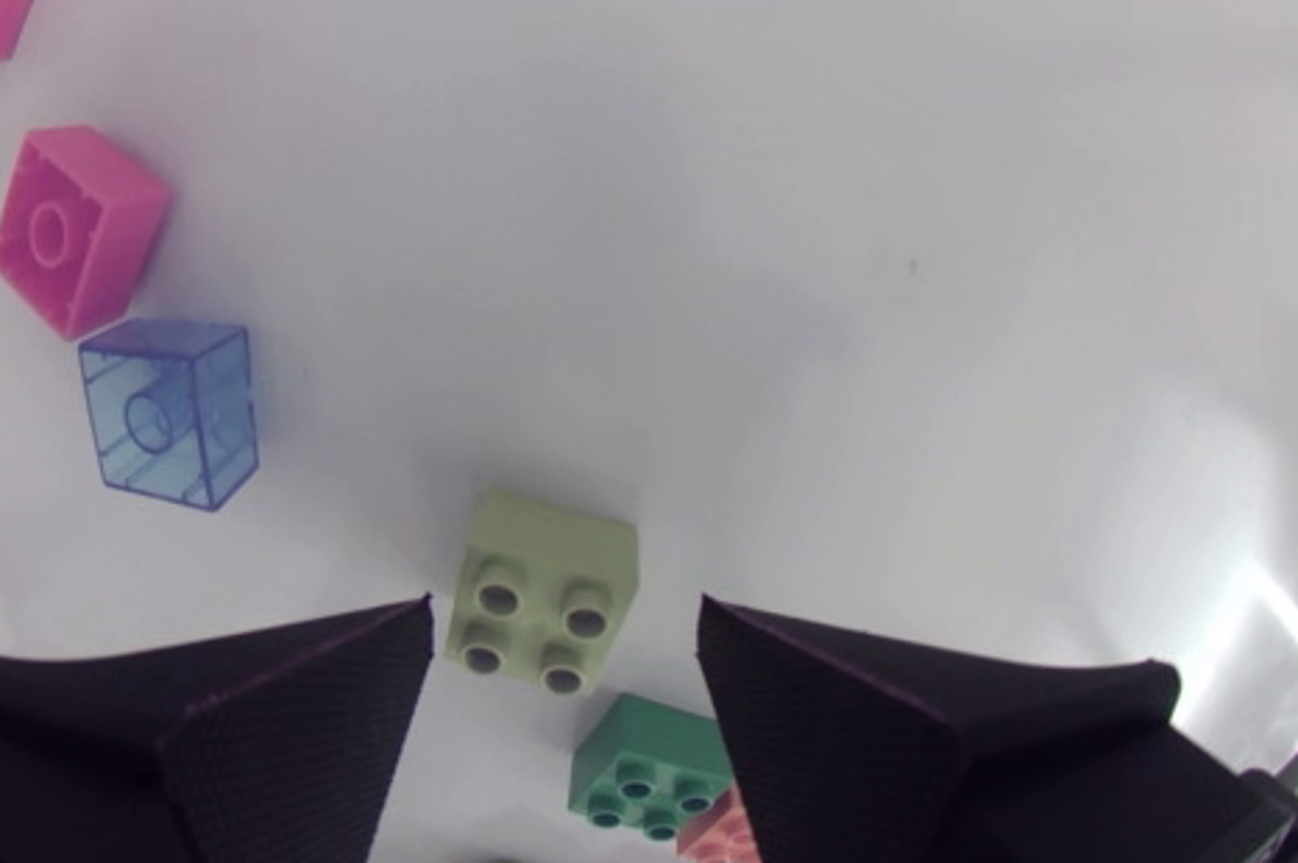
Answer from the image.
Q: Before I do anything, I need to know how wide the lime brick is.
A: 0.03 m
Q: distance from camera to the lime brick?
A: 0.11 m
